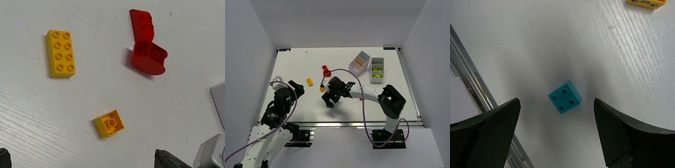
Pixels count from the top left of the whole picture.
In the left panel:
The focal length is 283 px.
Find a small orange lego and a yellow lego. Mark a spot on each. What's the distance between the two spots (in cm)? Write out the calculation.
Small orange lego: at (110, 123), depth ≈ 42.1 cm
Yellow lego: at (60, 53), depth ≈ 38.9 cm
Gap across the image ≈ 11.9 cm
Depth gap = 42.1 - 38.9 = 3.2 cm
Straight-line distance = √(gap across the image² + depth gap²) = √(11.9² + 3.2²) = 12.3 cm
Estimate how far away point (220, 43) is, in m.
0.621
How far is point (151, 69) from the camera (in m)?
0.474
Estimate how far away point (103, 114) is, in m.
0.433
